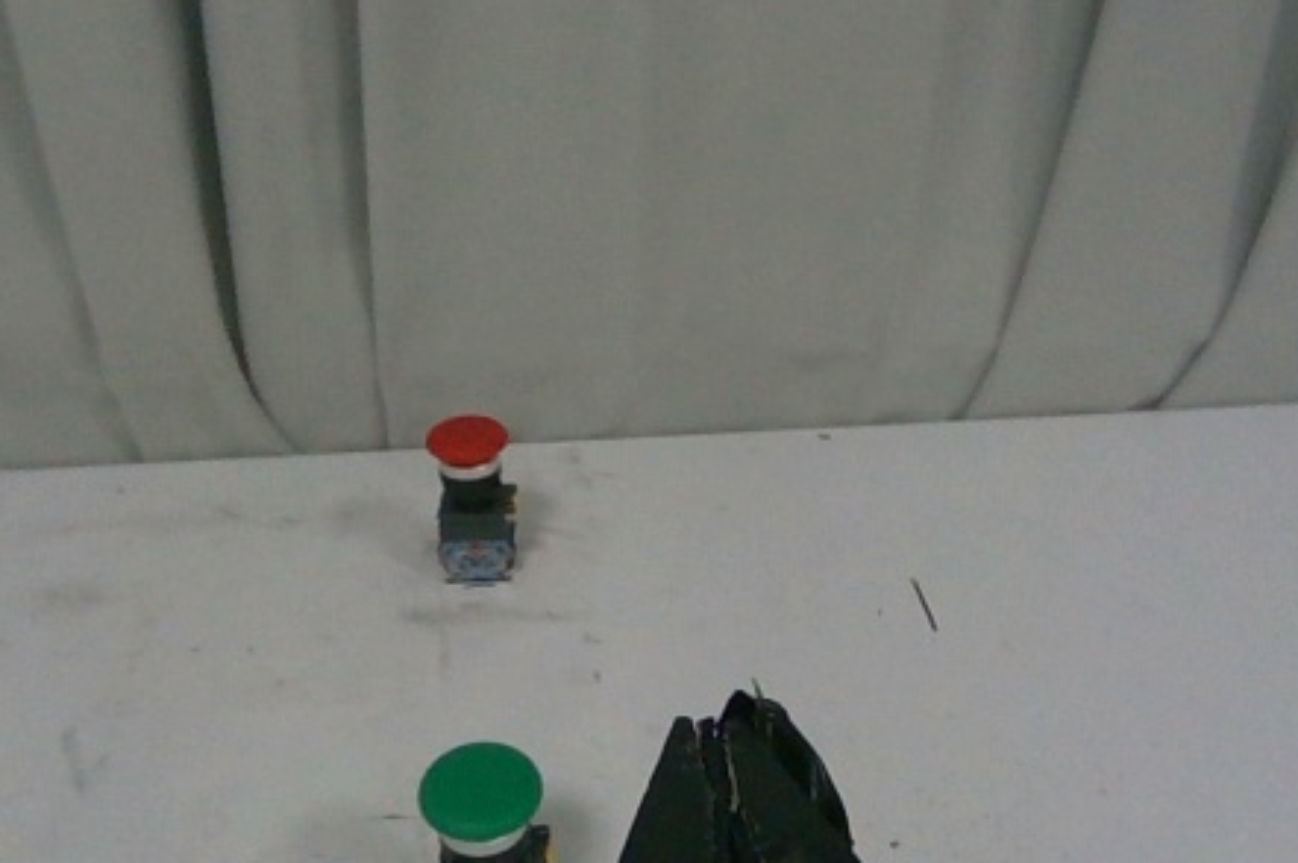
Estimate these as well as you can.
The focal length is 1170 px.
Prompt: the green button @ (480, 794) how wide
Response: 39 millimeters.

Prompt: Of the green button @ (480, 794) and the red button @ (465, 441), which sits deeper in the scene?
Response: The red button.

